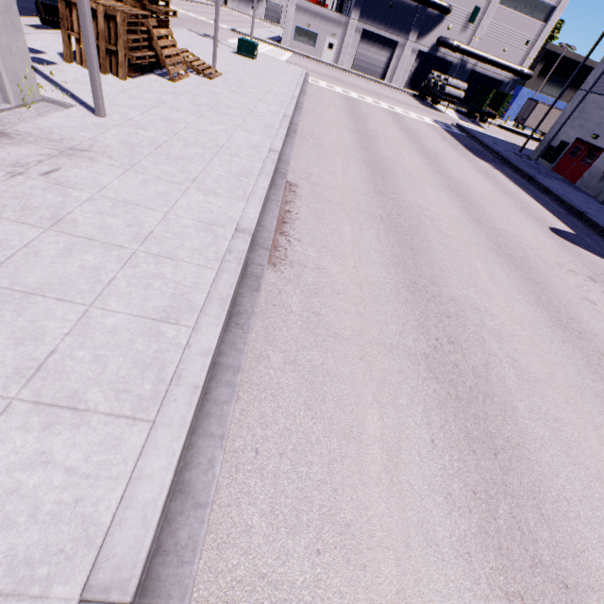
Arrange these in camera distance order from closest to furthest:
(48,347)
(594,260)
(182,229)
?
(48,347), (182,229), (594,260)

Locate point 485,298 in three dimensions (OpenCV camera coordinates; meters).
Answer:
(4.23, -0.08, 6.96)

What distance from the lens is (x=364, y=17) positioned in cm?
3853

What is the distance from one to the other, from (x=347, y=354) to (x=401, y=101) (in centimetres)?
3729

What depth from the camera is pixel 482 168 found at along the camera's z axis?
707 inches

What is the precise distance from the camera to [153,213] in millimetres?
5422

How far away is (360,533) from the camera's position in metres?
2.98

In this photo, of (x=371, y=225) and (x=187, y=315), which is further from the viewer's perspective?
(x=371, y=225)

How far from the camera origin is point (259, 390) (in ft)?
12.5

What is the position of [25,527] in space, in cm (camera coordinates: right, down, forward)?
(-203, 165, 222)

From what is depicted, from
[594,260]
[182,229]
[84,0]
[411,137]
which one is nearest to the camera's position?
[182,229]

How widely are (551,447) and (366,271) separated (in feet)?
13.5

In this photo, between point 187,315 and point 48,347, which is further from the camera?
point 187,315

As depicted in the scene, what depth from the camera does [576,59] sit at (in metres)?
47.4

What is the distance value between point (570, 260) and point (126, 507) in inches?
540

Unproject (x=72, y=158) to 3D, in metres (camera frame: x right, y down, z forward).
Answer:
(-4.59, -2.88, 6.04)

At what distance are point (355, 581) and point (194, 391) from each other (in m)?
2.32

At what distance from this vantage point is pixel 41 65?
9.43m

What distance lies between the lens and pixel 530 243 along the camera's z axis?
34.6ft

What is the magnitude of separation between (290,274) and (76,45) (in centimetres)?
1191

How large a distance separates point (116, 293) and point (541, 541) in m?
5.85

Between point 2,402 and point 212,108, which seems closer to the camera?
point 2,402

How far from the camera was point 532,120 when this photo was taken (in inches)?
1550
